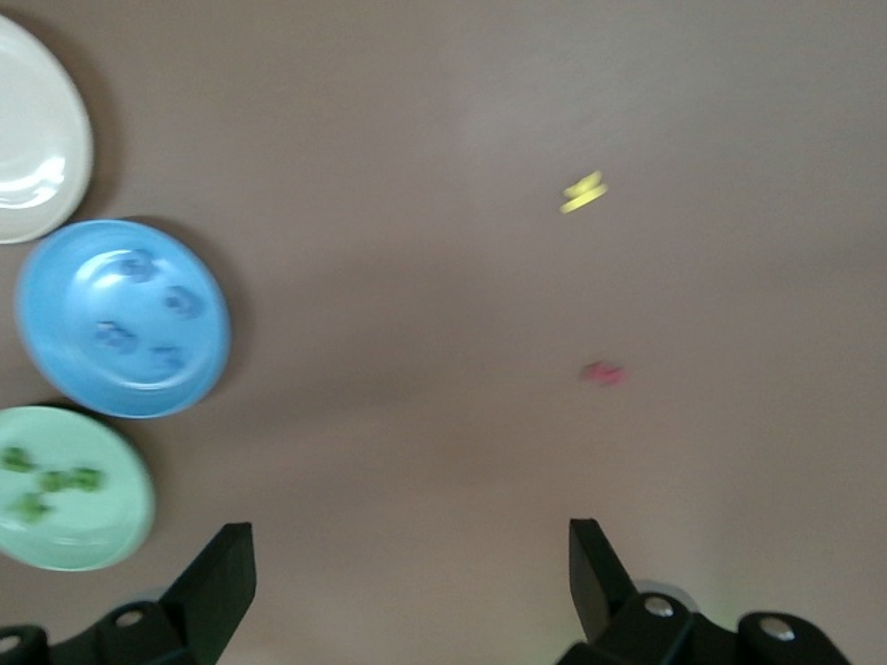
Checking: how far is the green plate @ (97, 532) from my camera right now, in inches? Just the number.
23.3

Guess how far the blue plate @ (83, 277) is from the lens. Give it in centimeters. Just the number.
52.4

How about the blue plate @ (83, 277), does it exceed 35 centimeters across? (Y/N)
N

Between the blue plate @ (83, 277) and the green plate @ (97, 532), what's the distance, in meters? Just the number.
0.287

